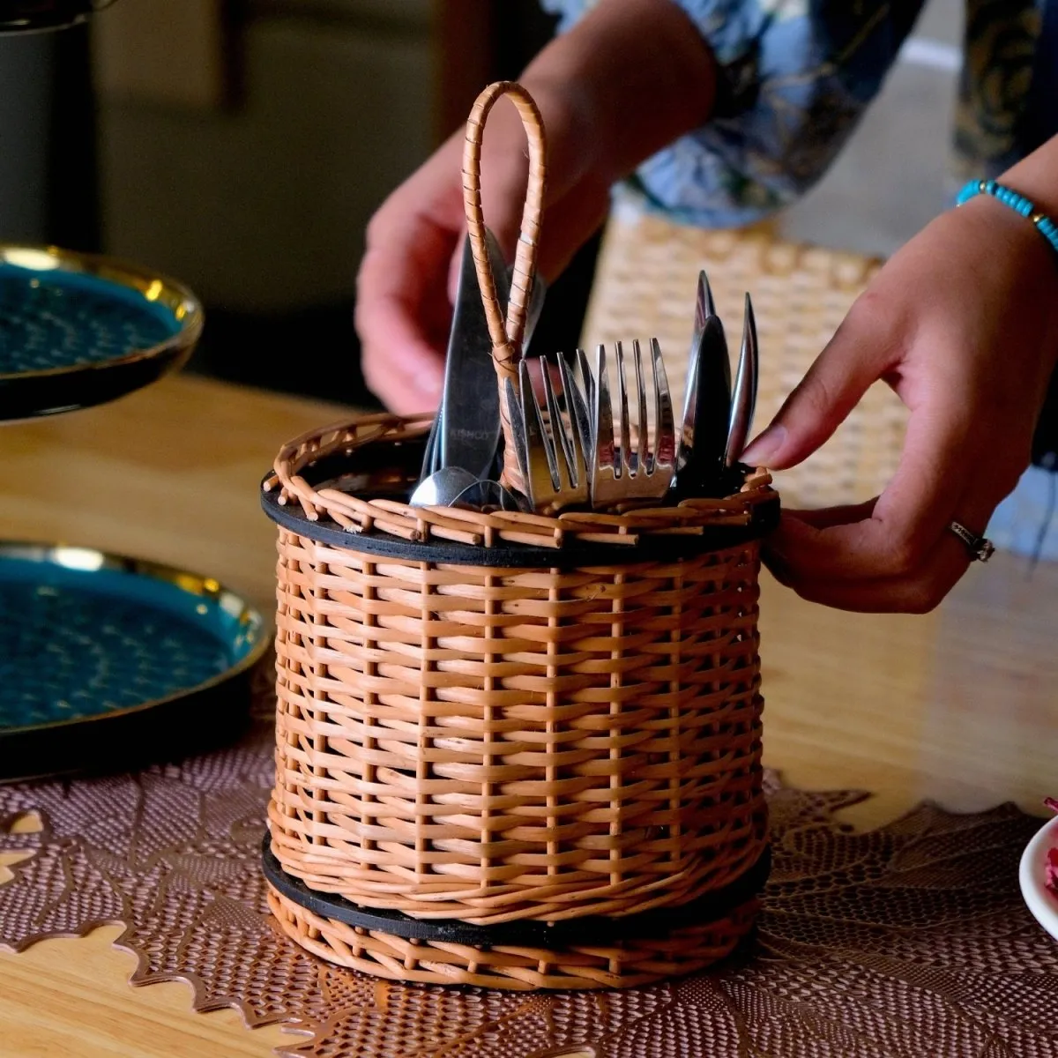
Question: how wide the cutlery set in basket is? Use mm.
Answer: 146 millimeters.

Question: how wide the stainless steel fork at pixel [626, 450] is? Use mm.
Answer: 26 millimeters.

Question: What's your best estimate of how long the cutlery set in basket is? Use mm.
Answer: 274 millimeters.

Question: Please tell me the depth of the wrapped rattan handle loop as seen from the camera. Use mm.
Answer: 726 millimeters.

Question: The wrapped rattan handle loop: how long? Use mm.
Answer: 123 millimeters.

